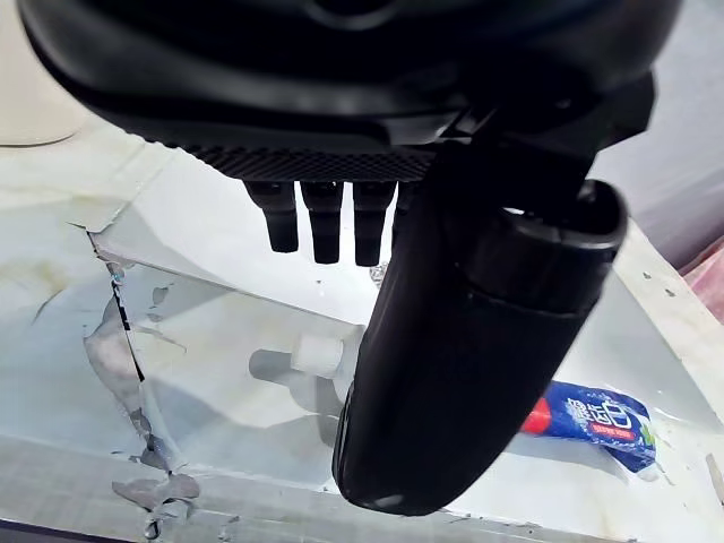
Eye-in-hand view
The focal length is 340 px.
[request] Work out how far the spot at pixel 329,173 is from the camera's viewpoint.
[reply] 7.8cm
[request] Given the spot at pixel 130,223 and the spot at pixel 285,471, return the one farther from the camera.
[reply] The spot at pixel 130,223
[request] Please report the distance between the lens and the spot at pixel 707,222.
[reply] 62.0cm
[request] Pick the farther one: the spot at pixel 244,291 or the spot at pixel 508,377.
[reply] The spot at pixel 244,291
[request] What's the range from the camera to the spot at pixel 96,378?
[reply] 13.1cm
